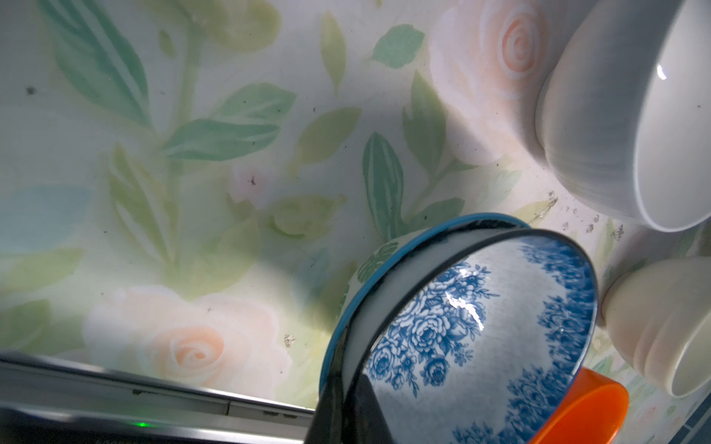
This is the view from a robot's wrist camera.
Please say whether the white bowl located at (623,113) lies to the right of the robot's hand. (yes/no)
yes
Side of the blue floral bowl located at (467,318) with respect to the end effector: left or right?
right
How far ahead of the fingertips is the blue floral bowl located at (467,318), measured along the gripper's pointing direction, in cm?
4.1 cm
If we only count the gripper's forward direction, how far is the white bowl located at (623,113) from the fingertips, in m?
0.042 m
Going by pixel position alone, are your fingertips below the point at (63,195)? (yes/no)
yes
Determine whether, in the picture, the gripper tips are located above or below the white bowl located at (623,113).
below
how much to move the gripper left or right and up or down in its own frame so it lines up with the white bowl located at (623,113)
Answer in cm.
right: 10.5 cm and up: 8.5 cm
